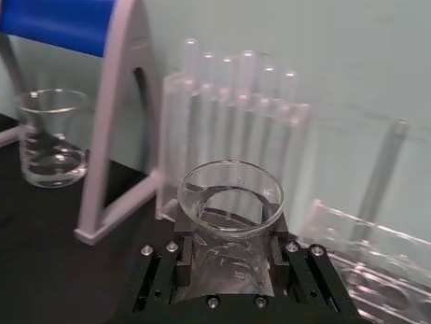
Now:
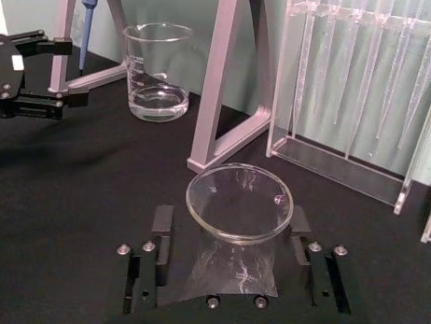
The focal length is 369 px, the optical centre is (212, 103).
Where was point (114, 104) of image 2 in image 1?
[6, 170]
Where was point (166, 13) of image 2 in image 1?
[65, 76]
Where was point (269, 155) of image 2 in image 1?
[159, 218]
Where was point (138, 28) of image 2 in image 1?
[32, 95]
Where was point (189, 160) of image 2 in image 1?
[77, 230]
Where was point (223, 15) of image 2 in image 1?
[105, 93]
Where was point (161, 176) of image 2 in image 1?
[46, 250]
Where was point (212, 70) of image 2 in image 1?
[96, 144]
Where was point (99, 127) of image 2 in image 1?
out of view
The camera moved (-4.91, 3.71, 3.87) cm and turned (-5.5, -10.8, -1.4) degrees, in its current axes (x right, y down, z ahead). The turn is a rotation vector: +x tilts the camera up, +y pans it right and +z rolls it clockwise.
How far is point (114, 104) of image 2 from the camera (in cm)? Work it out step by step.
Same point in image 1: (6, 170)
Lens distortion: small
Corrected for the turn = (6, 170) rotated by (5.5, 10.8, 1.4) degrees = (90, 126)
Parallax in x = 90 - 114 = -24 px
Pixels from centre = 90 - 212 = -122 px
Depth = (focal length * move right - pixels from centre * move ahead) / parallax = (369 * (-4.91) - (-122) * 3.87) / (-24) = (-1811.79 - (-472.14)) / (-24) = -1339.65 / (-24) = 55.8 cm
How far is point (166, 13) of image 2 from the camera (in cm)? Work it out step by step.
Same point in image 1: (65, 76)
Lens distortion: small
Corrected for the turn = (65, 76) rotated by (5.5, 10.8, 1.4) degrees = (141, 40)
Parallax in y = 40 - 13 = 27 px
Pixels from centre = 40 - 103 = -63 px
Depth = (focal length * move down - pixels from centre * move ahead) / parallax = (369 * 3.71 - (-63) * 3.87) / 27 = (1368.99 - (-243.81)) / 27 = 1612.8 / 27 = 59.7 cm
